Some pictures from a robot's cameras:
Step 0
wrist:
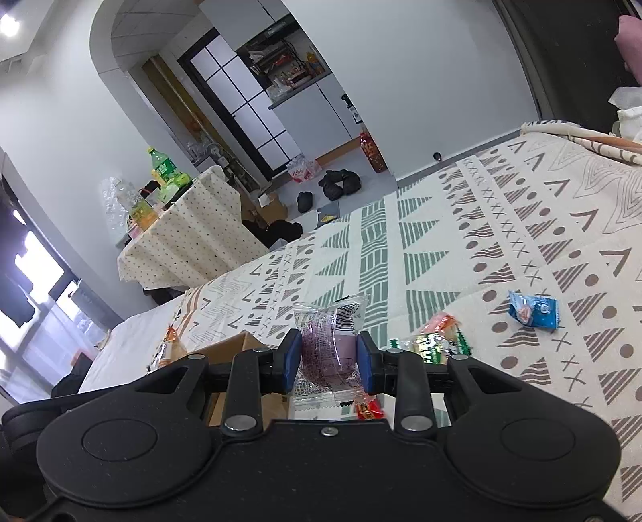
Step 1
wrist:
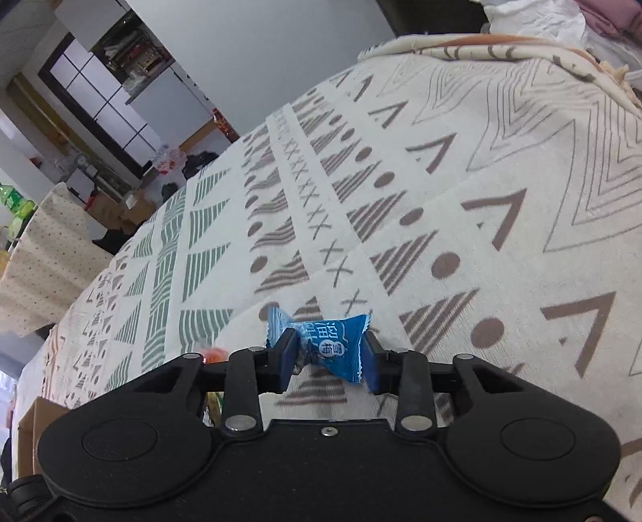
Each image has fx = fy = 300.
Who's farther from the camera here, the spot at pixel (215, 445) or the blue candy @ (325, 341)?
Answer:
The blue candy @ (325, 341)
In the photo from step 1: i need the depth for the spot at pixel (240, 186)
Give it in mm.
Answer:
Roughly 338 mm
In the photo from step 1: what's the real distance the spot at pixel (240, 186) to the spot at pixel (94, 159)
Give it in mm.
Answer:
Roughly 3158 mm
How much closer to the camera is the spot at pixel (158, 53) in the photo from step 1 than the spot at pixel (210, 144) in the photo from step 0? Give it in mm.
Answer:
1073 mm
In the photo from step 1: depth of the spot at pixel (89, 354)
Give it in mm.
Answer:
Roughly 375 mm
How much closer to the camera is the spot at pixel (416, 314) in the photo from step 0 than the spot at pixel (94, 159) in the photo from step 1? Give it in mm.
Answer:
1887 mm
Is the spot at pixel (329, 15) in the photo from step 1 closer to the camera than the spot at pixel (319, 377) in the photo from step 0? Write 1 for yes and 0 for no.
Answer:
0
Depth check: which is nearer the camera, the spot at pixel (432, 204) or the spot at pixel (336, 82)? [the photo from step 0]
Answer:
The spot at pixel (432, 204)
